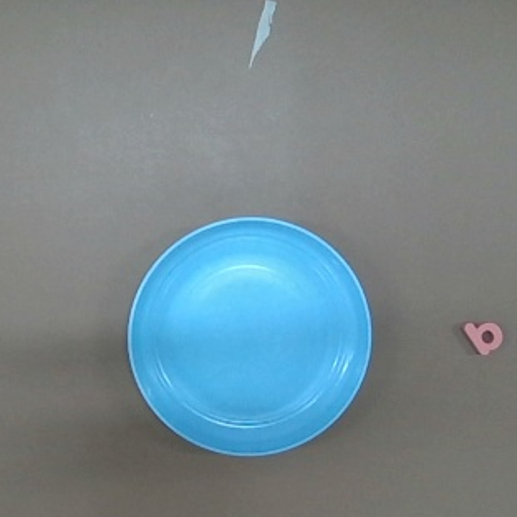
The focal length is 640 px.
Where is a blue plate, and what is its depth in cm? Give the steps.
Location: (249, 337)
Opposite edges: (128, 336), (370, 336)
Size in the image = 370 − 128 = 242 px
True size ≈ 19.7 cm
Distance = focal length × true size ÷ size in the image = 640 × 19.7 ÷ 242 = 52.1 cm
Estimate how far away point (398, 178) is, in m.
0.529
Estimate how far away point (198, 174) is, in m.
0.530
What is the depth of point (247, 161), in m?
0.528
